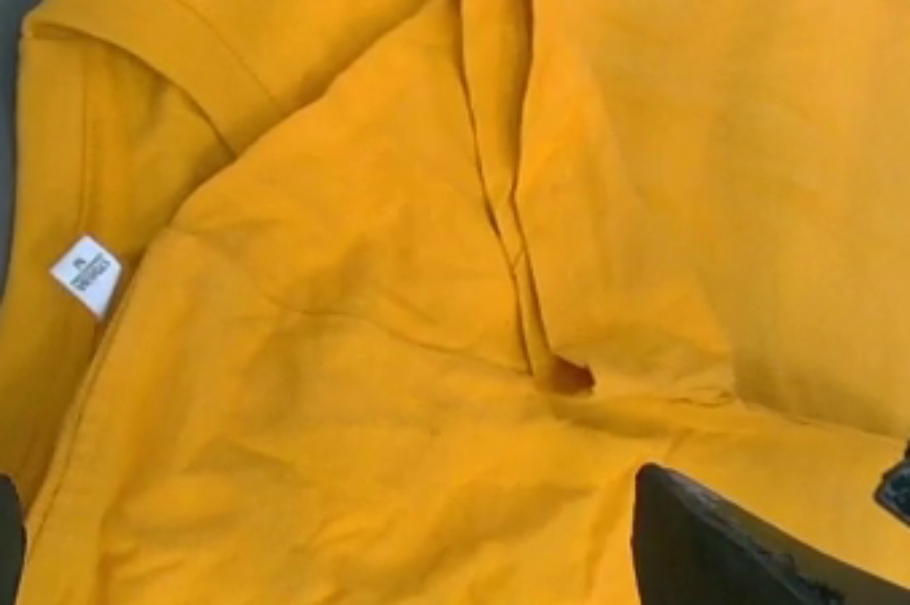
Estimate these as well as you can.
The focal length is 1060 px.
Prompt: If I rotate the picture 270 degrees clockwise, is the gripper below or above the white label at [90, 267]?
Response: above

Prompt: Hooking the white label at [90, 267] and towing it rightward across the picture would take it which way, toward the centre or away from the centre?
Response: toward the centre

